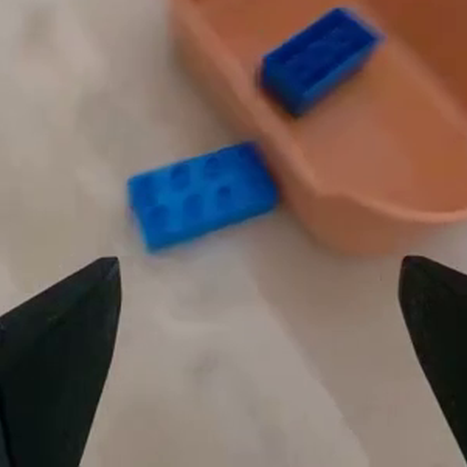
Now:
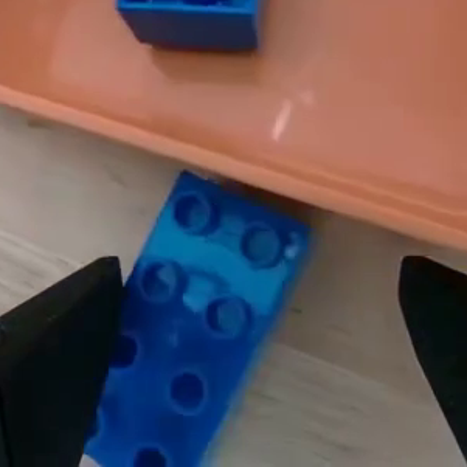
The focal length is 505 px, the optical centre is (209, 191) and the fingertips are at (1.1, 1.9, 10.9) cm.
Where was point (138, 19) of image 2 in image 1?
[264, 70]
